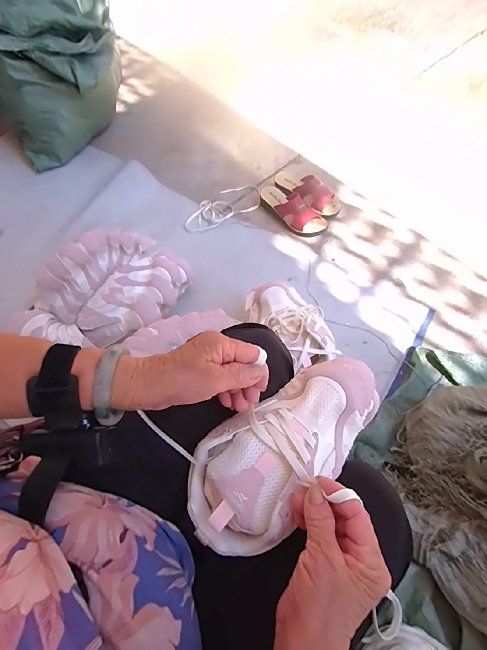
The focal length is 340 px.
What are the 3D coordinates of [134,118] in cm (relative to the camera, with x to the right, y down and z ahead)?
(-41.0, -77.2, 126.1)

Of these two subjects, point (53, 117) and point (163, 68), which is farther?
point (163, 68)

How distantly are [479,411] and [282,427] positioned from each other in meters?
0.488

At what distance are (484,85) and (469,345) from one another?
3.798ft

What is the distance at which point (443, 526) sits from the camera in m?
0.577

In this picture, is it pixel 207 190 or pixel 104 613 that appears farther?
pixel 207 190

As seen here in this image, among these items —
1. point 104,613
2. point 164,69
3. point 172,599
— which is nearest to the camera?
point 104,613

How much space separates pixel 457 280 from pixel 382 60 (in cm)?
104.2

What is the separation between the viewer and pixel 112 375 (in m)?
0.262

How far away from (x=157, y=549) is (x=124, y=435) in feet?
0.358

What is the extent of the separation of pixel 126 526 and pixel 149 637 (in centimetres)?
8.0

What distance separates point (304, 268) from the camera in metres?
0.929

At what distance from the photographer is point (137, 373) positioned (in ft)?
0.883

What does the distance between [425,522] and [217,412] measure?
48.4 centimetres

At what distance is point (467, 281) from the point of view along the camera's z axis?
901 mm

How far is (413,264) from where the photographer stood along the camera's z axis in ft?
3.040

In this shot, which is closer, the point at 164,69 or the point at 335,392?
the point at 335,392

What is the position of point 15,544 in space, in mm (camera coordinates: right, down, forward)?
(-139, 134, 205)

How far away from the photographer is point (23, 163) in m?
1.119

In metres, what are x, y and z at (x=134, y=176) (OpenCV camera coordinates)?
(-0.348, -0.472, 1.072)

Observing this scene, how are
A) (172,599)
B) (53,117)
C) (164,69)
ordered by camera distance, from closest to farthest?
(172,599), (53,117), (164,69)

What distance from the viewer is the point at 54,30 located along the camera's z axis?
36.00 inches

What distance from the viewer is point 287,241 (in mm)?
971
